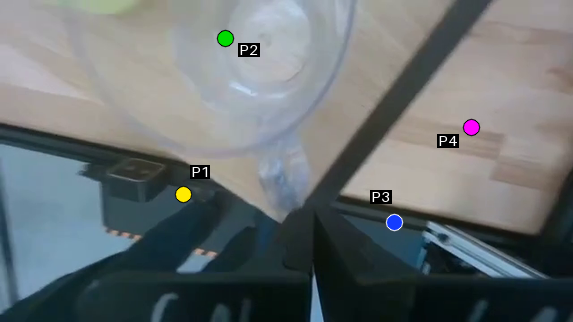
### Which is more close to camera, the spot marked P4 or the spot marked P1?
the spot marked P4

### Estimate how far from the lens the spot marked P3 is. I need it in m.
about 0.323 metres

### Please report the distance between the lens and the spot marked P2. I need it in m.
about 0.153 metres

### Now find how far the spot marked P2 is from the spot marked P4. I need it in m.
about 0.253 metres

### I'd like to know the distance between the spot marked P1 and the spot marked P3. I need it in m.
about 0.245 metres

